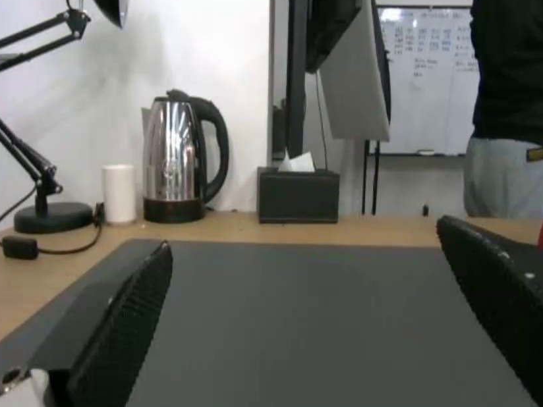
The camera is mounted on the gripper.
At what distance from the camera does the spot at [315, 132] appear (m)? 2.922 m
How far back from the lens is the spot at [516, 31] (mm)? 977 mm
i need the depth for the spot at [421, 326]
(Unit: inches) 14.5 in
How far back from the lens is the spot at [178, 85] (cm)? 83.0 cm
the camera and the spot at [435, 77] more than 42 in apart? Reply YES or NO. YES
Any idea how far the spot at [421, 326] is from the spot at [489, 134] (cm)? 99.0 cm
